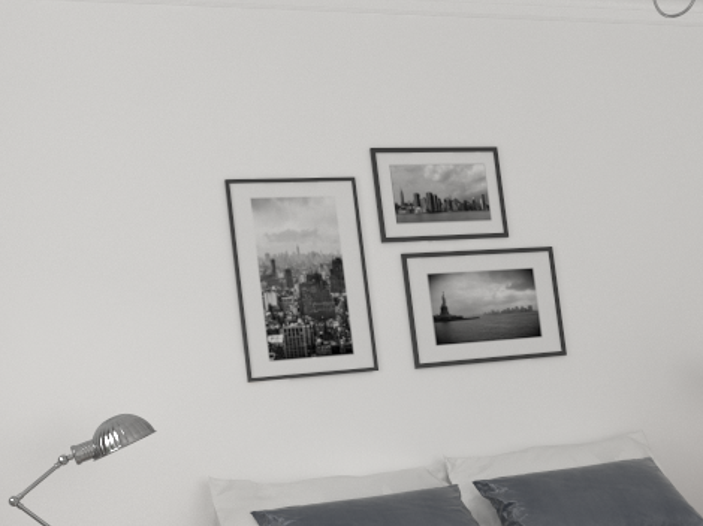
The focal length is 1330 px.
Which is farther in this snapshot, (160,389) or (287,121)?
(287,121)

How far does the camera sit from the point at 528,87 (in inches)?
234

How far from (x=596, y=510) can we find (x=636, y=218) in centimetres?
164

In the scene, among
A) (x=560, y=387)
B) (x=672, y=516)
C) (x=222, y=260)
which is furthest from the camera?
(x=560, y=387)

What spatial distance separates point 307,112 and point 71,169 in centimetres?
98

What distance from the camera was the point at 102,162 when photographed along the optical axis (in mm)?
5243

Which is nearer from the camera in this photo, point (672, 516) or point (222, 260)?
point (672, 516)

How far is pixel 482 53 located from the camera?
19.4 feet

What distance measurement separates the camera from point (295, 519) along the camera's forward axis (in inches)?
185

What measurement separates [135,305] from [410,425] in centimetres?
120

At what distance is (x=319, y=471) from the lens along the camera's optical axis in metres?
5.28

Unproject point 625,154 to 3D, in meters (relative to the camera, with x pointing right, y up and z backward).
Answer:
(1.26, 0.50, -6.07)

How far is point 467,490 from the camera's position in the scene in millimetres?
5226

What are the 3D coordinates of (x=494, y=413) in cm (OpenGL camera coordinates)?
(60, -64, -559)

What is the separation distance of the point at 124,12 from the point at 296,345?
4.78 feet

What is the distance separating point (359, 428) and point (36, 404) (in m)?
1.25

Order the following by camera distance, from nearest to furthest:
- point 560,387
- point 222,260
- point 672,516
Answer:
point 672,516 → point 222,260 → point 560,387

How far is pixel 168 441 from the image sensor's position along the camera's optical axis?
511 cm

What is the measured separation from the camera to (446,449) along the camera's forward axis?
18.0 feet

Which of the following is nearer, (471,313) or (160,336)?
(160,336)

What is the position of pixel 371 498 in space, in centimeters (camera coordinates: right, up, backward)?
(7, -87, -486)

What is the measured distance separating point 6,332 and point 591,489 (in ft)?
7.38

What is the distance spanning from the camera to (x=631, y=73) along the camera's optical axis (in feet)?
20.2
